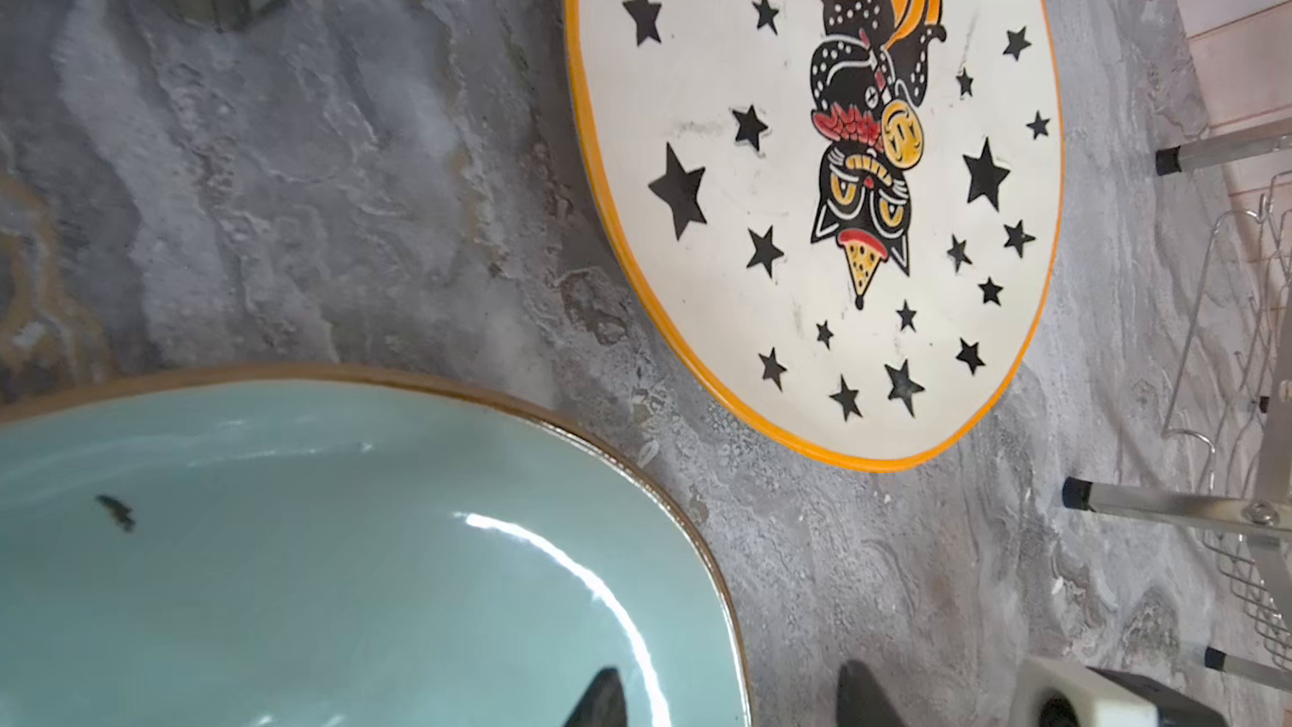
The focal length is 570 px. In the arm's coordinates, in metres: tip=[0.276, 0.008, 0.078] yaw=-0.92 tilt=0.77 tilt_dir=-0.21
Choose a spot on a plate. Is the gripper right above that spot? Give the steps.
Plate: at (288, 597)
Spot straight below the gripper: (585, 595)
Offset right in the image ≈ -0.058 m
Offset up in the image ≈ 0.011 m
Image right, in the arm's axes = (cos(yaw), sin(yaw)) = (cos(-0.92), sin(-0.92)) = (0.606, -0.796)
Image up, in the arm's axes = (-sin(yaw), cos(yaw)) = (0.796, 0.606)
Move = offset right × image right + offset up × image up = -0.058 × (0.606, -0.796) + 0.011 × (0.796, 0.606) = (-0.026, 0.053) m
Target = tip + move = (0.276, 0.008) + (-0.026, 0.053) = (0.250, 0.061) m
Length of the move = √((-0.026)² + 0.053²) = 0.059 m
Lined up (within 0.02 m)? 0.059 ≥ 0.02, so no
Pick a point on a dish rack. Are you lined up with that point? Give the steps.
Dish rack: at (1252, 500)
Spot straight below the gripper: (585, 595)
Offset right in the image ≈ 0.281 m
Offset up in the image ≈ -0.003 m
Image right, in the arm's axes = (cos(yaw), sin(yaw)) = (cos(-0.92), sin(-0.92)) = (0.606, -0.796)
Image up, in the arm's axes = (-sin(yaw), cos(yaw)) = (0.796, 0.606)
Move = offset right × image right + offset up × image up = 0.281 × (0.606, -0.796) + (-0.003) × (0.796, 0.606) = (0.168, -0.225) m
Target = tip + move = (0.276, 0.008) + (0.168, -0.225) = (0.444, -0.217) m
Length of the move = √(0.168² + (-0.225)²) = 0.281 m
Lined up (within 0.02 m)? 0.281 ≥ 0.02, so no
